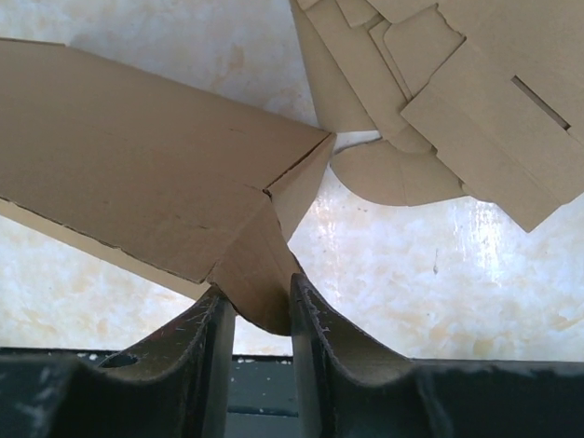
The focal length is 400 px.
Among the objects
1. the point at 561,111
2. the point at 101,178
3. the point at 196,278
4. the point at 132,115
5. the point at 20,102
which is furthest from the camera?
the point at 561,111

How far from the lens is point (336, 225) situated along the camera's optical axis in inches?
13.72

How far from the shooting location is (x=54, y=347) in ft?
1.52

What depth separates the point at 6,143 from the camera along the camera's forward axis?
0.17 meters

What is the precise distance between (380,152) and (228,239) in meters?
0.21

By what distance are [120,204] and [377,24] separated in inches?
9.10

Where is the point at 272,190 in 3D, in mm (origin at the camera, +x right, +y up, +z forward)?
(-9, 12, 173)

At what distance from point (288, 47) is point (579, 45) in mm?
196

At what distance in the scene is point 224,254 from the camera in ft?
0.44

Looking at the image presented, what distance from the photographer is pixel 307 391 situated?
0.297 ft

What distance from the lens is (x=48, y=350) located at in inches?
18.35

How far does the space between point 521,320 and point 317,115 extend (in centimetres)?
23.6

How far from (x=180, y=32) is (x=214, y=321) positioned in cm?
30.9

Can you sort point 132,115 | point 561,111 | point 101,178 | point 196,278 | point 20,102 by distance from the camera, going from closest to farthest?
point 196,278 < point 101,178 < point 20,102 < point 132,115 < point 561,111

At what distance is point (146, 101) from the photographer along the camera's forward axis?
259 mm

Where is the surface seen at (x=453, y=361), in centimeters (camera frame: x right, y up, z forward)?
(14.1, -12.5, 35.6)

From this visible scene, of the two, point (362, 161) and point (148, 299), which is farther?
point (148, 299)

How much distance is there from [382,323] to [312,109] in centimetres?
19.7

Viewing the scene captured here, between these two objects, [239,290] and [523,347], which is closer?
[239,290]

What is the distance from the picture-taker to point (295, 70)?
323 millimetres

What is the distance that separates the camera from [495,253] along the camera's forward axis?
0.33 m

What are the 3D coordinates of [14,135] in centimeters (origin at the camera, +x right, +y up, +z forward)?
(-12.3, 3.7, 17.1)

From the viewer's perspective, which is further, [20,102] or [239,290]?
[20,102]
